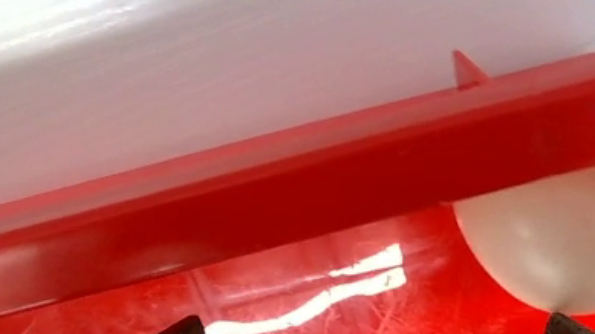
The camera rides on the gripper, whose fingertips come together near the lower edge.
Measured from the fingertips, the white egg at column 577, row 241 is 5.5 cm away.
